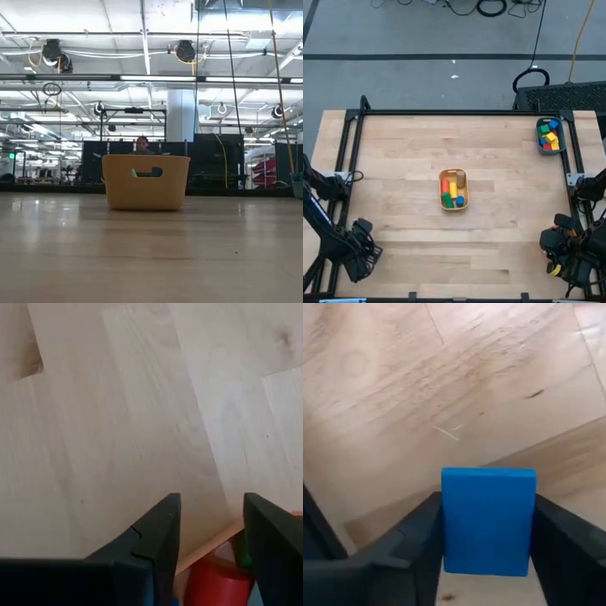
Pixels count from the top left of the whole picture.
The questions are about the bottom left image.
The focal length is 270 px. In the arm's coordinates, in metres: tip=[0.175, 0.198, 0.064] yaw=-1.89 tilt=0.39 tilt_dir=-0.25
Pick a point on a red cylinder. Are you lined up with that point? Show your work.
Red cylinder: at (218, 576)
Where the gripper would land: (205, 486)
Offset right in the image: about 0.006 m
Offset up in the image: about -0.050 m
Image right, in the arm's axes = (cos(yaw), sin(yaw)) = (cos(-1.89), sin(-1.89)) = (-0.314, -0.949)
Image up, in the arm's axes = (-sin(yaw), cos(yaw)) = (0.949, -0.314)
Move = offset right * image right + offset up * image up = 0.006 * (-0.314, -0.949) + (-0.050) * (0.949, -0.314) = (-0.049, 0.010) m
New position = tip + move = (0.175, 0.198) + (-0.049, 0.010) = (0.126, 0.208) m
Distance to move = sqrt((-0.049)^2 + 0.010^2) = 0.050 m
Lined up (within 0.02 m)? 0.050 >= 0.02, so no
